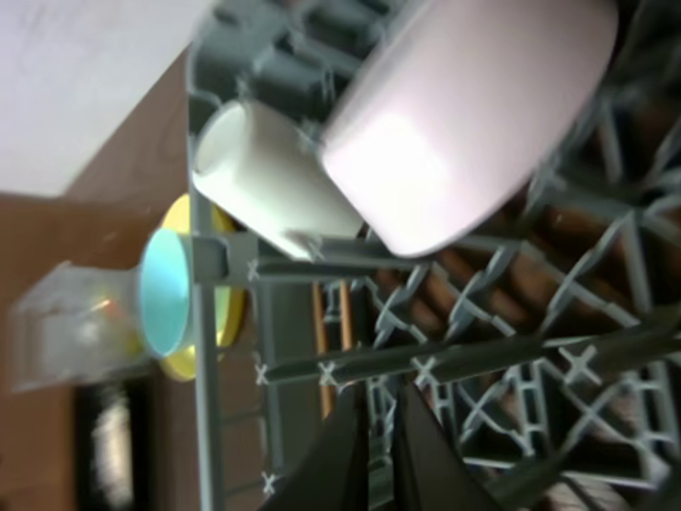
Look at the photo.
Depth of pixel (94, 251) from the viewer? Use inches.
Roughly 32.2 inches
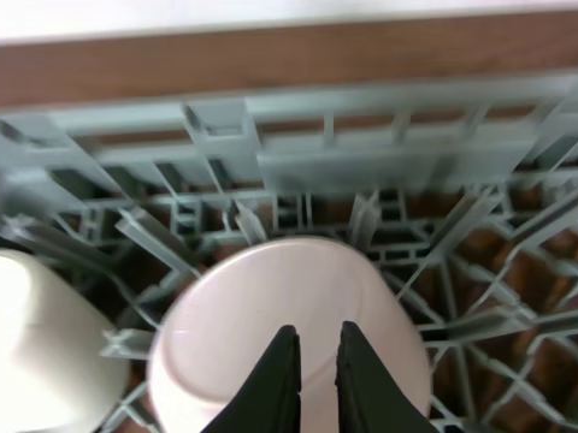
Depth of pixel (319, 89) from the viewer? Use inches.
Roughly 7.2 inches
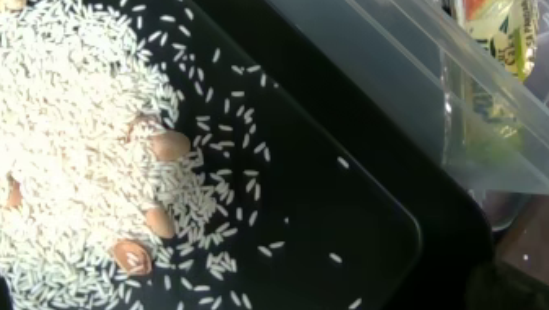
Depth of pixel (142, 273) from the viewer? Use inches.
Roughly 8.9 inches
